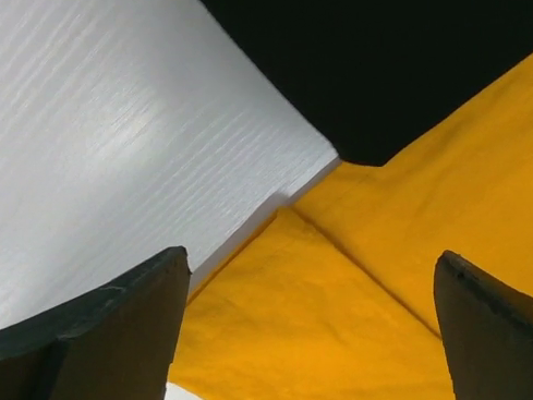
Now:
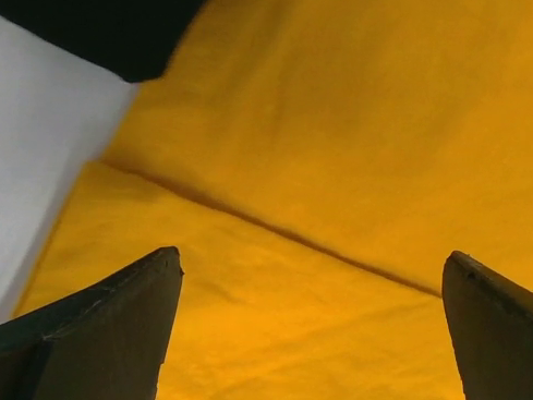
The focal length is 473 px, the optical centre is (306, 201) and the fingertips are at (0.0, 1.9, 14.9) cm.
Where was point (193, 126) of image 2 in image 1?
[361, 199]
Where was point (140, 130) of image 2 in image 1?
[325, 192]
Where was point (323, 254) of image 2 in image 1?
[418, 322]
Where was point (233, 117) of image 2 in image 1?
[391, 200]
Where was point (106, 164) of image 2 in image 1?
[293, 210]
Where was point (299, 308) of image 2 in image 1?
[385, 363]
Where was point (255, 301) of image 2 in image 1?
[355, 347]
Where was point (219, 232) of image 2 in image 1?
[351, 283]
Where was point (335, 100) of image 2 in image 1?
[464, 206]
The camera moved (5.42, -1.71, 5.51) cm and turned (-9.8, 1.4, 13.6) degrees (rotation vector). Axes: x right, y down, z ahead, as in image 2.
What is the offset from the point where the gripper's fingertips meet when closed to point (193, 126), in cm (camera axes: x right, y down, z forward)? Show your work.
In image 1: (361, 199)
Lens distortion: small
Without the rotation = (361, 199) rotated by (9.8, -1.4, -13.6) degrees = (339, 106)
Parallax in x = 339 - 193 = 146 px
Pixels from centre = 339 - 306 = 33 px
Depth = (focal length * move right - pixels from centre * move ahead) / parallax = (473 * 5.42 - 33 * 5.51) / 146 = (2563.66 - 181.83) / 146 = 2381.83 / 146 = 16.3 cm
Right of the camera = (x - centre x) * depth / focal length = (193 - 306) * 16.3 / 473 = -3.9 cm
Down from the camera = (y - centre y) * depth / focal length = (126 - 201) * 16.3 / 473 = -2.6 cm
From the fingertips = (right, down, depth) - fingertips = (-3.9, -2.6, 16.3) - (0.0, 1.9, 14.9) = (-3.9, -4.5, 1.4) cm
Between the fingers? no
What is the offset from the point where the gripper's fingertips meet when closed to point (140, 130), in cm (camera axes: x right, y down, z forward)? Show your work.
In image 1: (325, 192)
Lens distortion: small
Without the rotation = (325, 192) rotated by (9.8, -1.4, -13.6) degrees = (301, 108)
Parallax in x = 301 - 140 = 161 px
Pixels from centre = 301 - 306 = -5 px
Depth = (focal length * move right - pixels from centre * move ahead) / parallax = (473 * 5.42 - (-5) * 5.51) / 161 = (2563.66 - (-27.55)) / 161 = 2591.21 / 161 = 16.1 cm
Right of the camera = (x - centre x) * depth / focal length = (140 - 306) * 16.1 / 473 = -5.7 cm
Down from the camera = (y - centre y) * depth / focal length = (130 - 201) * 16.1 / 473 = -2.4 cm
From the fingertips = (right, down, depth) - fingertips = (-5.7, -2.4, 16.1) - (0.0, 1.9, 14.9) = (-5.7, -4.3, 1.2) cm
Between the fingers? no
